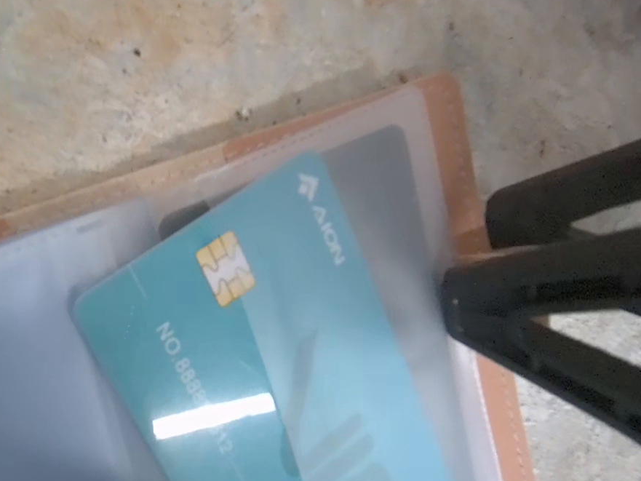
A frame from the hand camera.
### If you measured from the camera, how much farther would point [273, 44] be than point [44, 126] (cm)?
2.4 cm

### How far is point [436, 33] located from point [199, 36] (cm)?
5.6 cm

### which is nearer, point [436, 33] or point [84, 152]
Point [84, 152]

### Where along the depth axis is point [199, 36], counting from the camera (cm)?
9.3 cm

